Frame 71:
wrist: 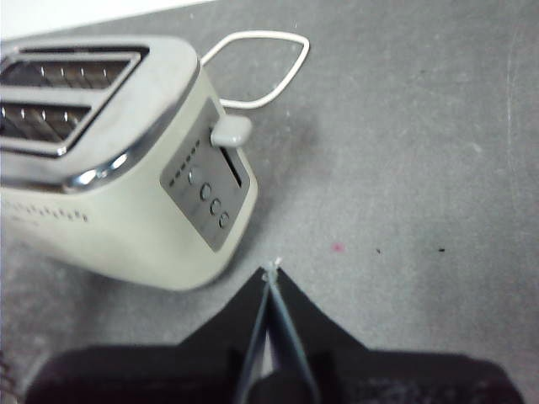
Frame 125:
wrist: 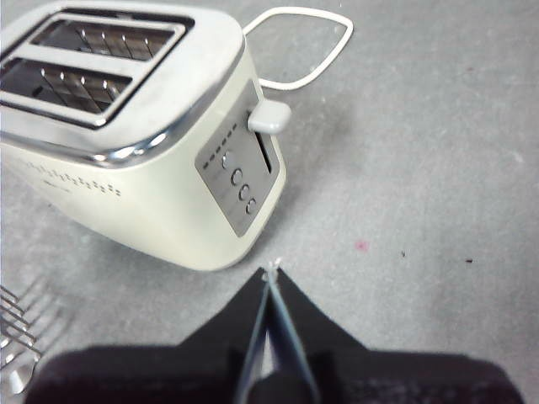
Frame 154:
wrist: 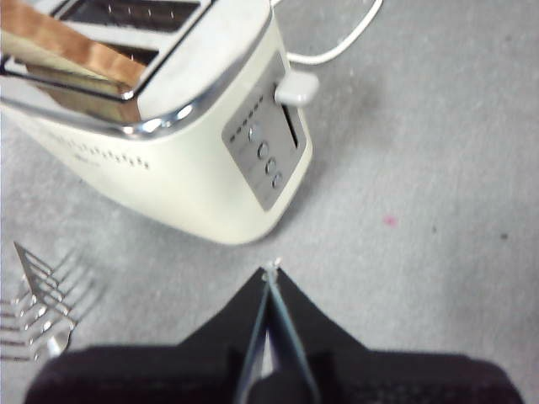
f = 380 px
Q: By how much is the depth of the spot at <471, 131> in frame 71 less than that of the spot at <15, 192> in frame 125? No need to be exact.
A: 10 cm
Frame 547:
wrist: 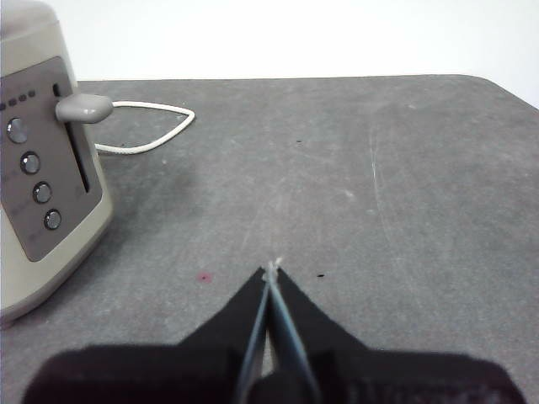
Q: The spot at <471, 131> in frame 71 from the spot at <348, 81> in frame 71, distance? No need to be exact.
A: ~16 cm
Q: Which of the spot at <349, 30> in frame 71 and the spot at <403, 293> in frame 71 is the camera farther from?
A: the spot at <349, 30> in frame 71
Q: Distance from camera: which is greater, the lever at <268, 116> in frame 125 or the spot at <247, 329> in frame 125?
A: the lever at <268, 116> in frame 125
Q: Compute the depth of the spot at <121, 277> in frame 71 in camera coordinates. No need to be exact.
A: ~36 cm
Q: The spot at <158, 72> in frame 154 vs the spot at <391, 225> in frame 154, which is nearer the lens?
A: the spot at <158, 72> in frame 154
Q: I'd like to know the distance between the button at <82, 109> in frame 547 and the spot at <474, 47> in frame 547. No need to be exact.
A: ~70 cm
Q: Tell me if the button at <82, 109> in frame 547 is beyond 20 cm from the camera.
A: yes
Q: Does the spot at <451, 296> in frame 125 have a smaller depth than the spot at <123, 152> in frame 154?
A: no
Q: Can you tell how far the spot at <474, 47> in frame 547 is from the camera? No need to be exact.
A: ~69 cm
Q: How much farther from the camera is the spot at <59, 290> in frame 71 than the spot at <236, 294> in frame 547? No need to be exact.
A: 31 cm
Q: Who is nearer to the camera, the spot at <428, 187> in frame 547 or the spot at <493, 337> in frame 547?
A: the spot at <493, 337> in frame 547
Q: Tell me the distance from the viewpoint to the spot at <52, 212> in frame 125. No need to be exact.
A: ~47 cm
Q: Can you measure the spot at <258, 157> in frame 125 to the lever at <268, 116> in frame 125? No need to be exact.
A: ~5 cm
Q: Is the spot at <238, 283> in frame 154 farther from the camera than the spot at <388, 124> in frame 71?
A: no
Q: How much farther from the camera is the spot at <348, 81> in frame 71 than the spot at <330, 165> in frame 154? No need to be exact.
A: 9 cm
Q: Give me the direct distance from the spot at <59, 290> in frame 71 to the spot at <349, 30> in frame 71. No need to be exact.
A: ~50 cm
